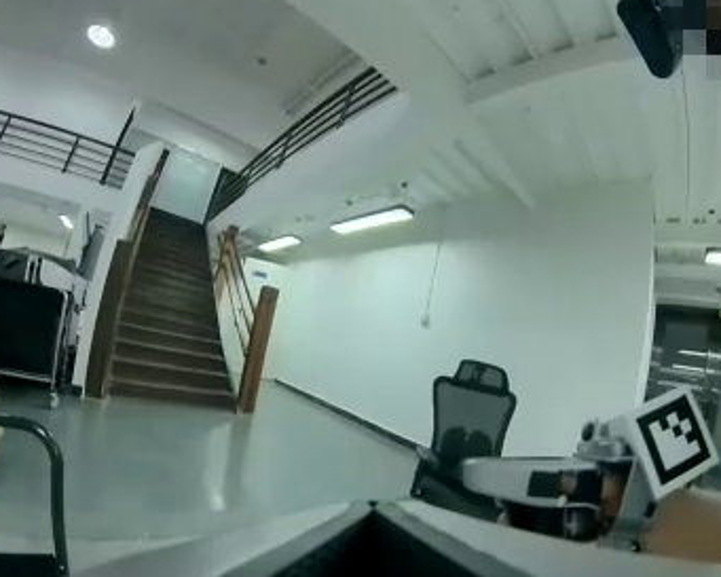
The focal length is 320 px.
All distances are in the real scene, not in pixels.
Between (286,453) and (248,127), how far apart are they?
6741 mm

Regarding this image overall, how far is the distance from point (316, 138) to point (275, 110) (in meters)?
3.899

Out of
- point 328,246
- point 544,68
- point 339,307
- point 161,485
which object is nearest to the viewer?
point 161,485

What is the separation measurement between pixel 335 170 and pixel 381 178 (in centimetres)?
51.4

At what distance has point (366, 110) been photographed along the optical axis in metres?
2.934

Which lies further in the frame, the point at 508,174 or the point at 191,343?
the point at 191,343

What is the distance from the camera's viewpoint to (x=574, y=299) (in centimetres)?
216.0

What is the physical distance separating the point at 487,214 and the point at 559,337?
138.3 centimetres

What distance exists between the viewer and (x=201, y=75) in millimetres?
5466

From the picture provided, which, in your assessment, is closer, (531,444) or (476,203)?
(531,444)

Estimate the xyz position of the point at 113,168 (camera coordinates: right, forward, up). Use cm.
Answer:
(-488.8, 551.2, 257.6)

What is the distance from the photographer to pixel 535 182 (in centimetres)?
255.3

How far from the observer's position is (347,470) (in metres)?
1.994

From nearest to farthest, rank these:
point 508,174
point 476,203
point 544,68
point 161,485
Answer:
point 161,485, point 544,68, point 508,174, point 476,203

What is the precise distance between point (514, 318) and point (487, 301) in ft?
1.044

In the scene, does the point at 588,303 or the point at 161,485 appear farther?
the point at 588,303

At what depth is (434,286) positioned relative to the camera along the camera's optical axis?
3.235 m

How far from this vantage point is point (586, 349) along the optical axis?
1974 mm

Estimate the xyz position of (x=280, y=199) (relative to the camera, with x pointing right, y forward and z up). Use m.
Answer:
(-0.964, 3.853, 1.087)

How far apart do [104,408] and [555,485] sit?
2816mm

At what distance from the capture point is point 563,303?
2.210 meters

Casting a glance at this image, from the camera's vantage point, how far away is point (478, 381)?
174.8cm

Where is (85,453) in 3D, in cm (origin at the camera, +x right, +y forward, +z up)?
(-147.1, 124.8, -80.1)
